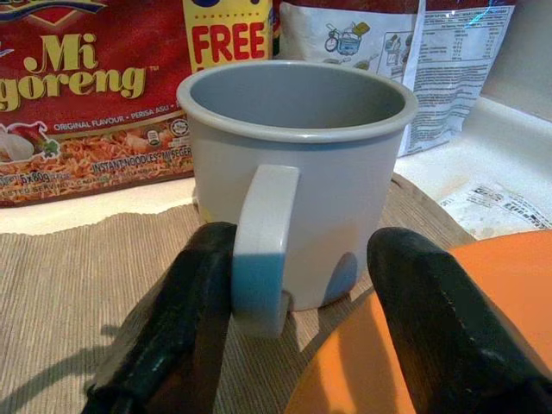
Could you estimate how far the printed paper slip at pixel x=496, y=208 is from the camera? Approx. 206 mm.
Could you estimate how far the white-labelled bag at pixel x=431, y=60 is from the camera? Approx. 226 mm.
Could you estimate how far pixel x=11, y=161 is from the camera? Approx. 174 mm.
Could you estimate how far pixel x=308, y=291 is from the camera? Approx. 135 mm.
Could you estimate how far pixel x=394, y=382 is from the camera? Approx. 108 mm.
Could you estimate how far pixel x=525, y=288 is from the camera? Approx. 140 mm.
Looking at this photo, what's the depth of pixel x=457, y=202? Approx. 211 mm.
